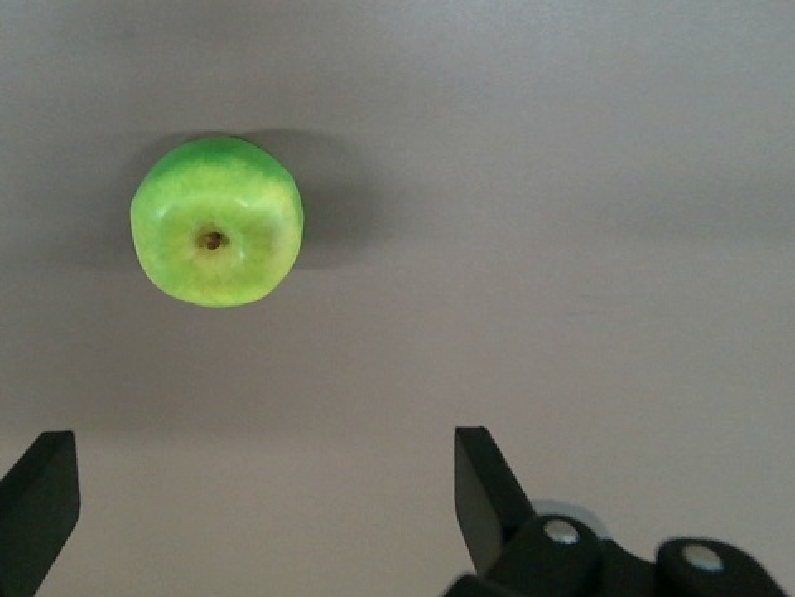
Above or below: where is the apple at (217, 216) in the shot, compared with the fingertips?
above
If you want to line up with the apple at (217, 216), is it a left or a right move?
left
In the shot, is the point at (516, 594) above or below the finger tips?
below
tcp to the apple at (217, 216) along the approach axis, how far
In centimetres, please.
approximately 12.4 cm
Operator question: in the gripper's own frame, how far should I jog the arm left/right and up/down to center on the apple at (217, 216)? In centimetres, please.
2.8 cm left and 4.1 cm up
